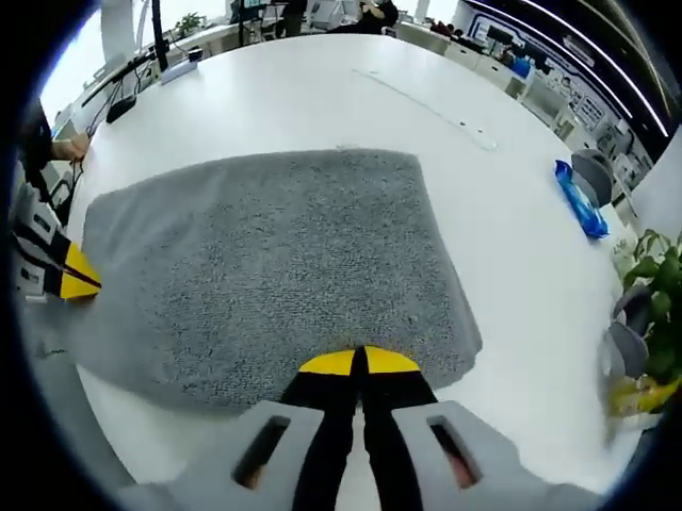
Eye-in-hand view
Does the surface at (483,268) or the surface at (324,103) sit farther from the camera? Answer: the surface at (324,103)
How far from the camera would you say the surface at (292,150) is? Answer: approx. 18.8 cm
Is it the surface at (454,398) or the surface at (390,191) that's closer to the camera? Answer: the surface at (454,398)
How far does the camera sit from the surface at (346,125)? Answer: approx. 22.2 cm
